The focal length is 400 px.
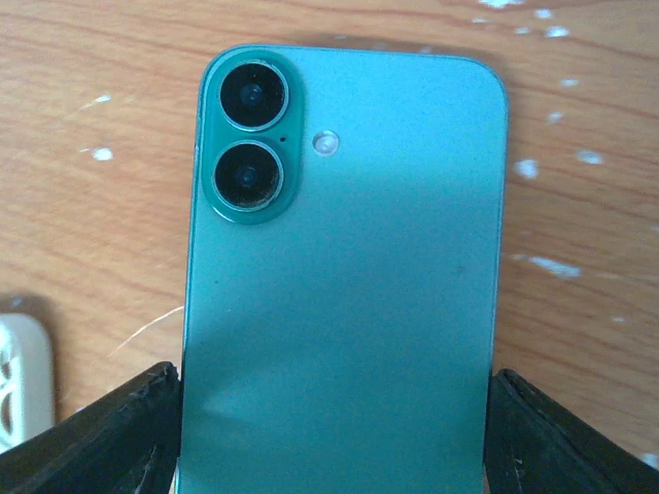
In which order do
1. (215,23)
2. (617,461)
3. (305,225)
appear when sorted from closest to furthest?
(617,461) → (305,225) → (215,23)

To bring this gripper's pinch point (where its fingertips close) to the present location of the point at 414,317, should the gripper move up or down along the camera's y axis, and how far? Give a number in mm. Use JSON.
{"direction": "up", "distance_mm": 17}

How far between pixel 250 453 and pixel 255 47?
0.290 ft

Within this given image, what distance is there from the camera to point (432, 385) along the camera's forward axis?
0.286 feet

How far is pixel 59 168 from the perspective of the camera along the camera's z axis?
13.3 cm

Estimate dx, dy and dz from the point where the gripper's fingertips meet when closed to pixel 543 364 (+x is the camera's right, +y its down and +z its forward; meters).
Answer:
(0.050, -0.004, 0.000)

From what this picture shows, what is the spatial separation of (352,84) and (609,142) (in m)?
0.062

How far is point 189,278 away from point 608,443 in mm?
83

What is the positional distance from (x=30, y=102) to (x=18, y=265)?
0.184ft

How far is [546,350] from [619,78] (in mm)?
66

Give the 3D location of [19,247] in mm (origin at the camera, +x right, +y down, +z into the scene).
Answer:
(-106, 1, 137)

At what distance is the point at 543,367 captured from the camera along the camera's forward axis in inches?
3.78

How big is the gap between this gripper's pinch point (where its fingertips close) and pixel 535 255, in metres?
0.057

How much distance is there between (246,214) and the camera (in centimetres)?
8.7

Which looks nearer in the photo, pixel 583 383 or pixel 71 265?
pixel 583 383

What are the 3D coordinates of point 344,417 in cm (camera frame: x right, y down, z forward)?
(0.3, 3.8, 8.8)

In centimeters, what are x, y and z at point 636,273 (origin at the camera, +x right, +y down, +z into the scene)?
(7.1, 0.6, 9.2)

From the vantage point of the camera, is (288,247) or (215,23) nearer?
(288,247)

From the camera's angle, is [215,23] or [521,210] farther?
[215,23]

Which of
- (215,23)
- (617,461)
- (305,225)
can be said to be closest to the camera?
(617,461)

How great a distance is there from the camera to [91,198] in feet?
0.426

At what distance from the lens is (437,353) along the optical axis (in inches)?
3.43

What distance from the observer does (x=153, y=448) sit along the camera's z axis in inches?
3.23

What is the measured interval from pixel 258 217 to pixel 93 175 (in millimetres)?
76

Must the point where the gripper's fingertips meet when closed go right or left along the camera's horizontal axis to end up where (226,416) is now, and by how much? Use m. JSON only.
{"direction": "left", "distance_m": 0.024}

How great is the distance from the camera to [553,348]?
9.5 cm

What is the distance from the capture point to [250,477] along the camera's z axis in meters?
0.088
